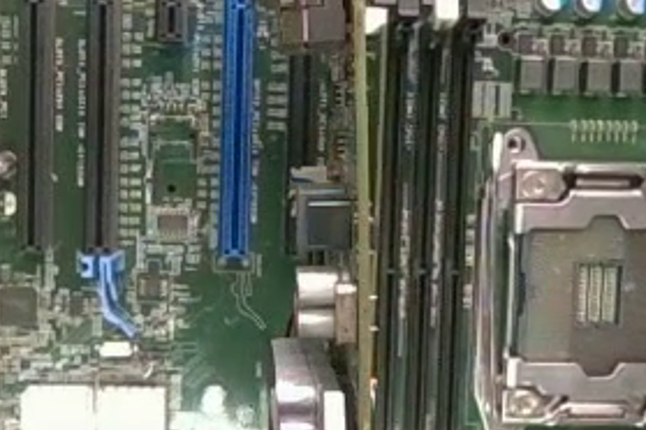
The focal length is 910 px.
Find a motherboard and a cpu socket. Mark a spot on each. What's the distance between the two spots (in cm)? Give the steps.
Motherboard: at (624, 12), depth ≈ 28.3 cm
Cpu socket: at (598, 255), depth ≈ 28.9 cm
Gap across the image ≈ 7.6 cm
Depth gap = 28.9 - 28.3 = 0.6 cm
Total distance = √(gap across the image² + depth gap²) = √(7.6² + 0.6²) = 7.6 cm
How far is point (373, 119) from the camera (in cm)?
28.0
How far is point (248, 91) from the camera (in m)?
0.28
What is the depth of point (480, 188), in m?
0.29
